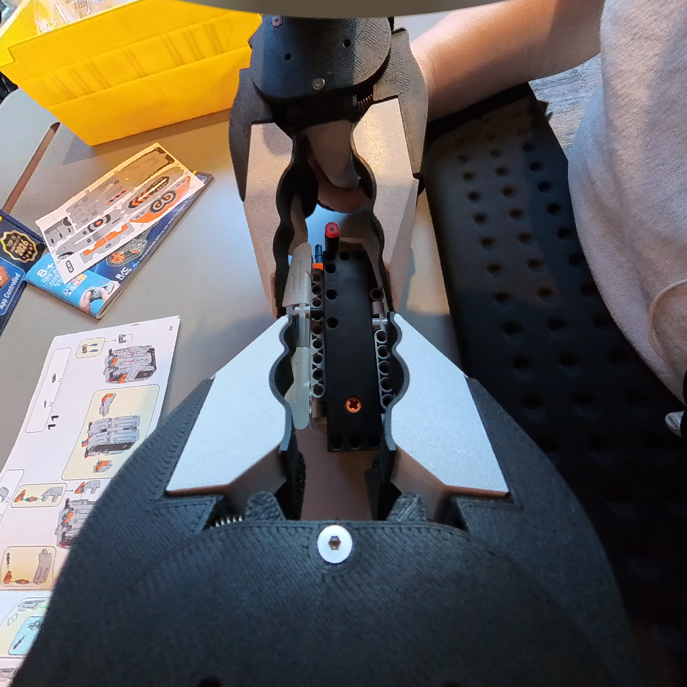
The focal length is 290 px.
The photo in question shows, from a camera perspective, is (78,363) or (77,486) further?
(78,363)

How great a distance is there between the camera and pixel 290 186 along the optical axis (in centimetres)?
15.7

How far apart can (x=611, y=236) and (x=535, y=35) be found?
0.183m

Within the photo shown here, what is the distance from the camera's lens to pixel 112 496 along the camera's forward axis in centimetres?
6.2

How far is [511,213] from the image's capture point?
0.656 feet

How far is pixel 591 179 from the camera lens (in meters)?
0.165

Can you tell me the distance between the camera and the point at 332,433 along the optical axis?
4.97 inches

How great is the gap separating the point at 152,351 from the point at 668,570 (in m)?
0.324

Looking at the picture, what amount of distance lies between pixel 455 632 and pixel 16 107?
84.6cm

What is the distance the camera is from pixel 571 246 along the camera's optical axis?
7.14 inches

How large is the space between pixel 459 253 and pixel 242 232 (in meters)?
0.194

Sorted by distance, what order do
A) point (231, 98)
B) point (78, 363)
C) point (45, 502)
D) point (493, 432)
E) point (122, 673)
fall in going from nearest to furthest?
point (122, 673) < point (493, 432) < point (45, 502) < point (78, 363) < point (231, 98)

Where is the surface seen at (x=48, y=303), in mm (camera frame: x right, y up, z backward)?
(-289, 39, -283)

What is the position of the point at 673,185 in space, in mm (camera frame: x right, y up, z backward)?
(137, 65, -119)

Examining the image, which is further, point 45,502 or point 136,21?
point 136,21

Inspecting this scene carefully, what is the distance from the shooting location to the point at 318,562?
0.048m

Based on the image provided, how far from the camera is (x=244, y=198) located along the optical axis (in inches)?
6.01

